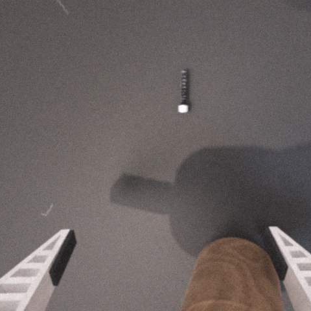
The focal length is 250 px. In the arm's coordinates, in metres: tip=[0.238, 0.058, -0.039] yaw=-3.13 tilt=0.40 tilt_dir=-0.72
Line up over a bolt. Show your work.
Bolt: pixel (183, 93)
Going straight down, the gripper lands at: (180, 220)
Gap right in the image ≈ 0.002 m
Gap up in the image ≈ 0.059 m
Image right, in the arm's axes = (cos(yaw), sin(yaw)) = (cos(-3.13), sin(-3.13)) = (-1.000, -0.012)
Image up, in the arm's axes = (-sin(yaw), cos(yaw)) = (0.012, -1.000)
Move = gap right × image right + gap up × image up = 0.002 × (-1.000, -0.012) + 0.059 × (0.012, -1.000) = (-0.001, -0.059) m
Target = tip + move = (0.238, 0.058) + (-0.001, -0.059) = (0.237, -0.001) m
Distance to move = √((-0.001)² + (-0.059)²) = 0.059 m
Lined up before the move (within 0.02 m)? 0.059 ≥ 0.02, so no
